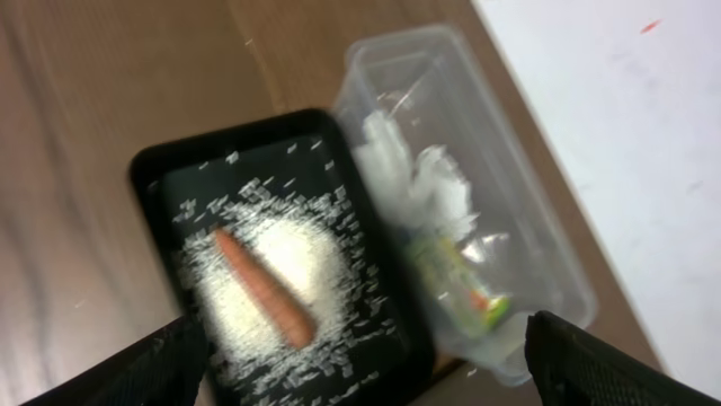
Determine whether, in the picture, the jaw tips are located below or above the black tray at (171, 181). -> Below
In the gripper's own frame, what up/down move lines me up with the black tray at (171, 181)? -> Down by 5.2 cm
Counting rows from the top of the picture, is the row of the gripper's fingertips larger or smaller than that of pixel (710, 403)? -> Smaller
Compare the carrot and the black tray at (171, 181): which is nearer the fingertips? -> The carrot
